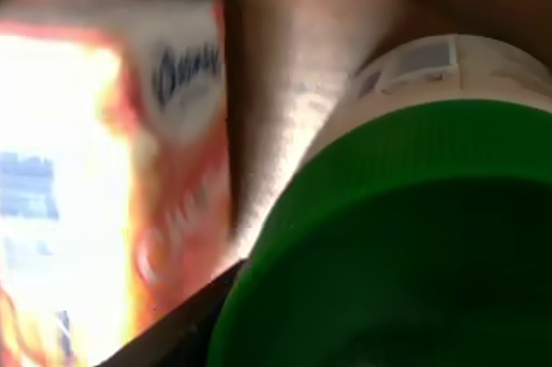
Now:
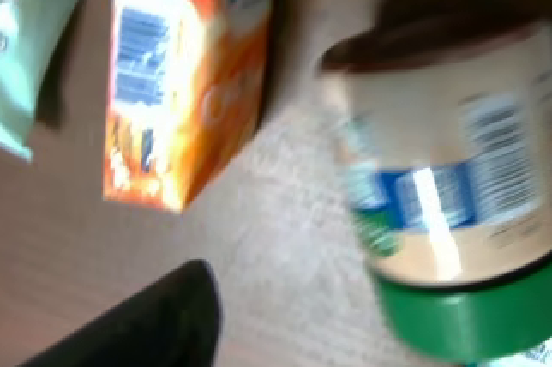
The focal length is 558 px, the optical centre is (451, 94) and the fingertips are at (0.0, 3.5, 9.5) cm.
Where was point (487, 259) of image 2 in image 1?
out of view
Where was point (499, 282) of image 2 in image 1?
out of view
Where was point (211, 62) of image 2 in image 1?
[143, 197]
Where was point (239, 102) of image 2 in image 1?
[198, 226]
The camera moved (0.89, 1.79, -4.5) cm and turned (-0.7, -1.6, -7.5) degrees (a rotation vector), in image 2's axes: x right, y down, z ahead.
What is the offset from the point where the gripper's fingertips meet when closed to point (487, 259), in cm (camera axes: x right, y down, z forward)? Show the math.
Same point in image 1: out of view, so can't triangulate
Depth ≈ 13.7 cm
Right of the camera = (x - centre x) · depth / focal length = (487 - 451) · 13.7 / 558 = 0.9 cm
Down from the camera = (y - centre y) · depth / focal length = (259 - 94) · 13.7 / 558 = 4.1 cm
Offset = (right, down, depth) - fingertips = (0.9, 4.1, 13.7) - (0.0, 3.5, 9.5) = (0.9, 0.6, 4.2) cm
Between the fingers? no
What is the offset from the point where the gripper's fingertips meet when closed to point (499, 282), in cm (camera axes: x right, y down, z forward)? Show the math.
Same point in image 1: out of view, so can't triangulate
Depth ≈ 13.9 cm
Right of the camera = (x - centre x) · depth / focal length = (499 - 451) · 13.9 / 558 = 1.2 cm
Down from the camera = (y - centre y) · depth / focal length = (282 - 94) · 13.9 / 558 = 4.7 cm
Offset = (right, down, depth) - fingertips = (1.2, 4.7, 13.9) - (0.0, 3.5, 9.5) = (1.2, 1.2, 4.4) cm
Between the fingers? no
